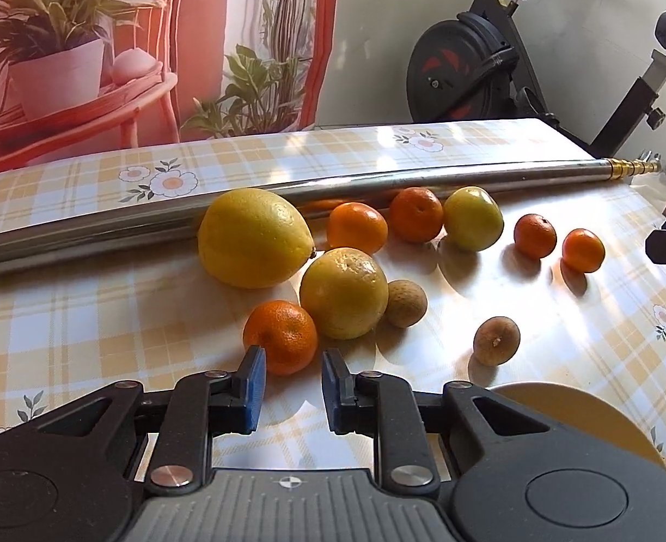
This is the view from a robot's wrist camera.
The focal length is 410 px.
the depth at the spot at pixel <18, 336>? Reply in plain English. It's about 174 millimetres away.
Tell me the distance from the camera to the spot at pixel <178, 117>. Reply in plain English. Depth: 636 millimetres.
How far does the spot at pixel <423, 346> lie from the point of view of this shot? Reply in plain English. 226 millimetres.
Check which of the spot at pixel <378, 296> and the spot at pixel <27, 100> is farther from the camera. Reply in plain English. The spot at pixel <27, 100> is more distant.
I'd like the distance from the camera to the spot at pixel <396, 347>. Reply in plain English. Looks like 223 millimetres.
Find the depth of the spot at pixel <503, 74>. Reply in plain English. That's 1015 millimetres.
